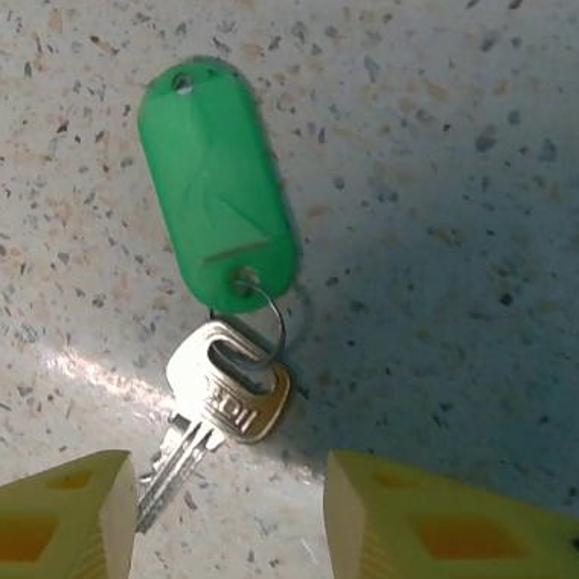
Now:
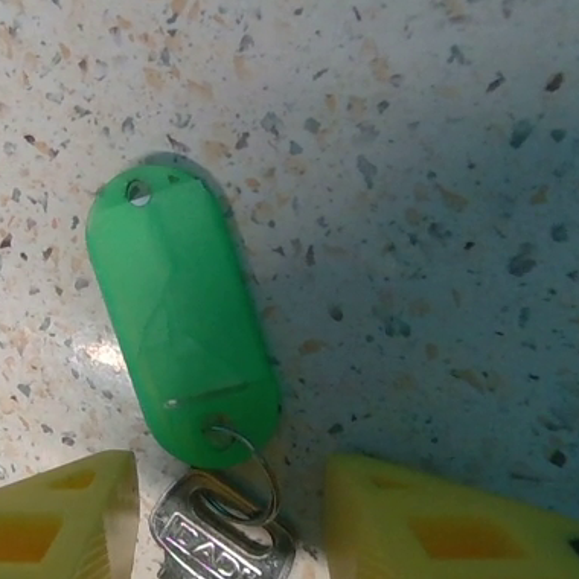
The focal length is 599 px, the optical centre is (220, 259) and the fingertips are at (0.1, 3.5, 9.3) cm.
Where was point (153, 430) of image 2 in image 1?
[182, 281]
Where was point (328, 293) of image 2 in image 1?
[334, 166]
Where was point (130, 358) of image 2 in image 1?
[170, 219]
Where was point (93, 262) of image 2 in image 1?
[142, 141]
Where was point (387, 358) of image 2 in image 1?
[378, 219]
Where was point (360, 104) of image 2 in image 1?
[370, 16]
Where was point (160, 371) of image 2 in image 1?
[195, 229]
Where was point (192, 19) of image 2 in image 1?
out of view
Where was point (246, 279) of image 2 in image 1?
[268, 156]
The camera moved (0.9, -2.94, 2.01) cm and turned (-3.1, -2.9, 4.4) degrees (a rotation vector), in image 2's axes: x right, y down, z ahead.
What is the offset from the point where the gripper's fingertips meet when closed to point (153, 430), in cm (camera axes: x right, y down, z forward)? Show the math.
Match in image 1: (182, 281)
Lens distortion: small
With the camera's turn undone = (182, 281) rotated by (3.1, 2.9, -4.4) degrees = (213, 250)
Parallax in y = 250 - 430 = -180 px
Pixels from centre = 250 - 259 = -9 px
Depth = (focal length * move down - pixels from centre * move ahead) / parallax = (599 * (-2.94) - (-9) * 2.01) / (-180) = (-1761.06 - (-18.09)) / (-180) = -1742.97 / (-180) = 9.7 cm
Right of the camera = (x - centre x) * depth / focal length = (153 - 220) * 9.7 / 599 = -1.1 cm
Down from the camera = (y - centre y) * depth / focal length = (430 - 259) * 9.7 / 599 = 2.8 cm
Offset = (right, down, depth) - fingertips = (-1.1, 2.8, 9.7) - (0.1, 3.5, 9.3) = (-1.2, -0.7, 0.4) cm
Is that point where the fingertips would close? maybe
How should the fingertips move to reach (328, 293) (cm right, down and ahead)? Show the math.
Match in image 1: (334, 166)
Lens distortion: small
With the camera's turn undone = (334, 166) rotated by (3.1, 2.9, -4.4) degrees = (358, 121)
Parallax in y = 121 - 293 = -172 px
Pixels from centre = 121 - 259 = -138 px
Depth = (focal length * move down - pixels from centre * move ahead) / parallax = (599 * (-2.94) - (-138) * 2.01) / (-172) = (-1761.06 - (-277.38)) / (-172) = -1483.68 / (-172) = 8.6 cm
Right of the camera = (x - centre x) * depth / focal length = (328 - 220) * 8.6 / 599 = 1.6 cm
Down from the camera = (y - centre y) * depth / focal length = (293 - 259) * 8.6 / 599 = 0.5 cm
Offset = (right, down, depth) - fingertips = (1.6, 0.5, 8.6) - (0.1, 3.5, 9.3) = (1.5, -3.0, -0.7) cm
Is that point where the fingertips would close? no
